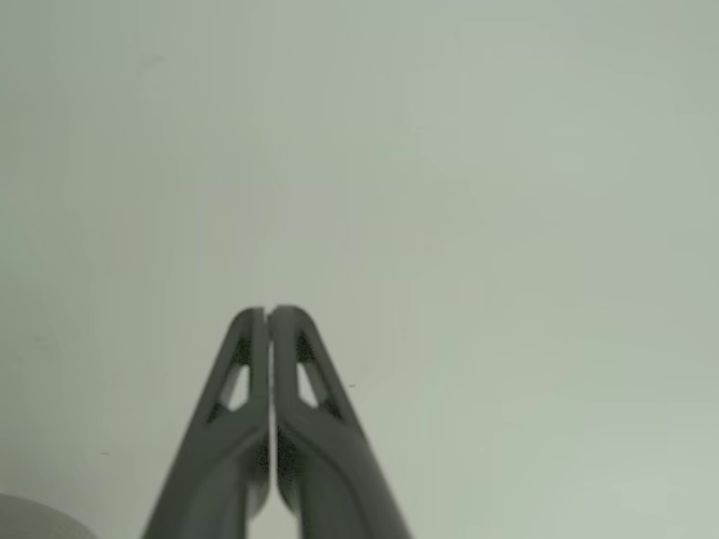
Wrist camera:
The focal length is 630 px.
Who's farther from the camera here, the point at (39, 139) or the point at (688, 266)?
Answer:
the point at (688, 266)
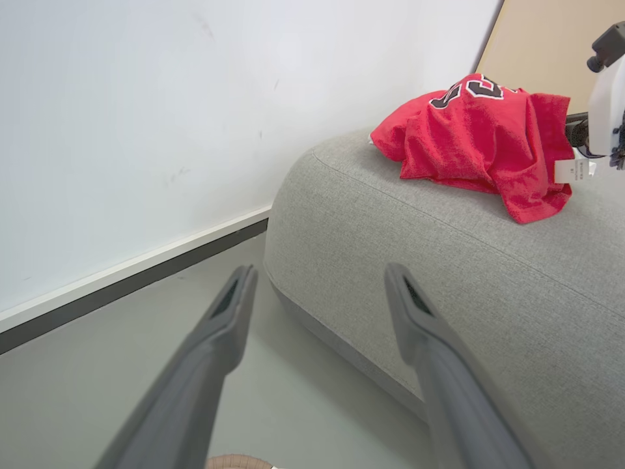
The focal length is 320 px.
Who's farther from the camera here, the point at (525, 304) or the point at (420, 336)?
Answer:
the point at (525, 304)
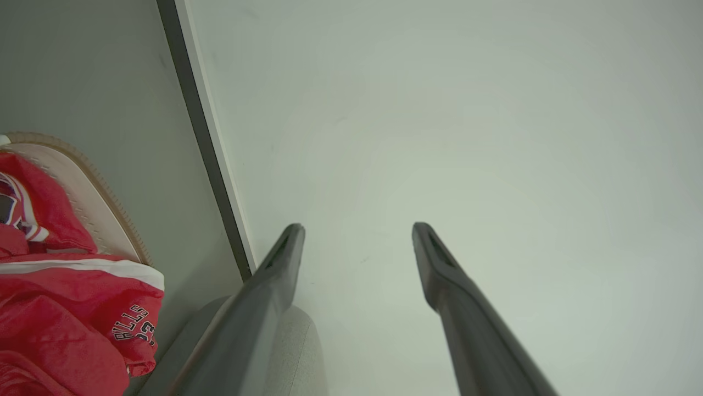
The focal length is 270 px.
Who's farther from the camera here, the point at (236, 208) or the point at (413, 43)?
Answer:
the point at (236, 208)
